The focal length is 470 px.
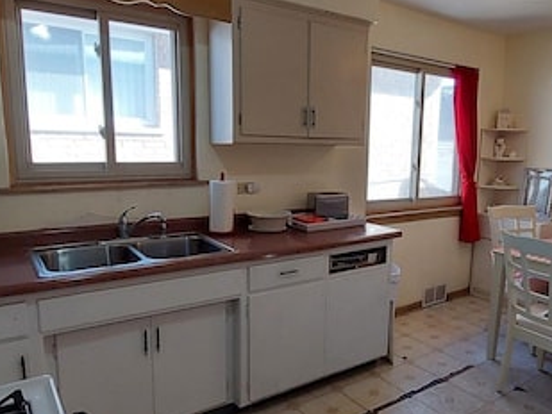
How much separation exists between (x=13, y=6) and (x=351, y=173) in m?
2.03

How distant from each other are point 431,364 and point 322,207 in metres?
1.18

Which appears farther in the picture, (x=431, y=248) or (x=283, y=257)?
(x=431, y=248)

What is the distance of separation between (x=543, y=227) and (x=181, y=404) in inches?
121

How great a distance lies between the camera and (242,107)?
7.99ft

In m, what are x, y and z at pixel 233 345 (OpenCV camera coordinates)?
(-0.19, 0.66, 2.24)

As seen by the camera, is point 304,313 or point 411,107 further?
point 411,107

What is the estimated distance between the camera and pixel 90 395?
76.4 inches

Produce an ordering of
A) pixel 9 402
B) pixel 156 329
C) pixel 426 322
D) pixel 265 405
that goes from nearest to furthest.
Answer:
pixel 9 402 < pixel 156 329 < pixel 265 405 < pixel 426 322

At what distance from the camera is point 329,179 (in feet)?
10.1

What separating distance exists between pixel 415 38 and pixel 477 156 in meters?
1.22

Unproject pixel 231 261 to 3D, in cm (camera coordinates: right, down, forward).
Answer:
(-19, 24, 211)

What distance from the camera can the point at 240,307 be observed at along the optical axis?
218 cm

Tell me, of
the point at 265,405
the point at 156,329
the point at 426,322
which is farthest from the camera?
the point at 426,322

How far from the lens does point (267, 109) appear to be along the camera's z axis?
8.24 feet

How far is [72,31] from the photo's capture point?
7.67 feet

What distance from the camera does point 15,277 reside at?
5.84ft

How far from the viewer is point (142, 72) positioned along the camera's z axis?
2.53 m

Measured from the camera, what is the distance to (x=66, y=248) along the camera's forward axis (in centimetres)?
226

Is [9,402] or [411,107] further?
[411,107]

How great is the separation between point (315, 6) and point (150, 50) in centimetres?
91

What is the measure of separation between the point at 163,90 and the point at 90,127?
42 centimetres

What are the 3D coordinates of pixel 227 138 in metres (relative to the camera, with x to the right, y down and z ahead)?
(-0.24, -0.36, 2.47)
